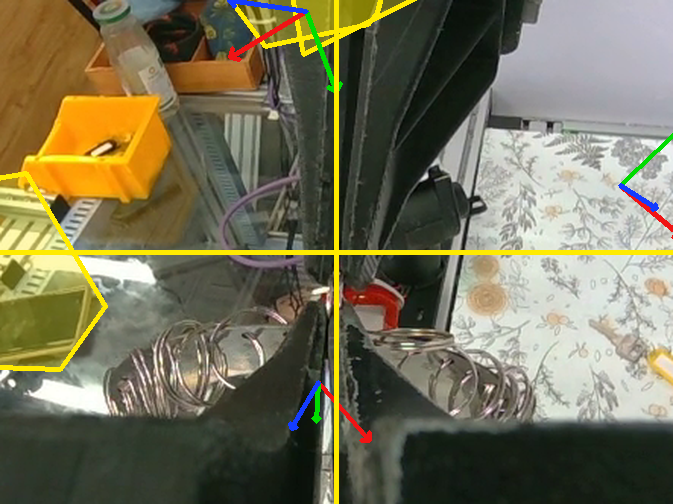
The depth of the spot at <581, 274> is 59.9 centimeters.
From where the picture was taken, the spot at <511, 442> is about 3.4 centimeters away.
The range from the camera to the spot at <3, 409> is 60.7 centimeters.
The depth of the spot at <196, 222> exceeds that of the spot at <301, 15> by 60.1 centimeters.
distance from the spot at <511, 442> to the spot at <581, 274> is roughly 61.3 centimeters
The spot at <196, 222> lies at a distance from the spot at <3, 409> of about 28.7 centimeters.
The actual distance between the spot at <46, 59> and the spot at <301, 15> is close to 229.9 centimeters.
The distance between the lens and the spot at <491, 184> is 68.8 centimeters.
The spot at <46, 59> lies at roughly 208.1 centimeters from the camera.
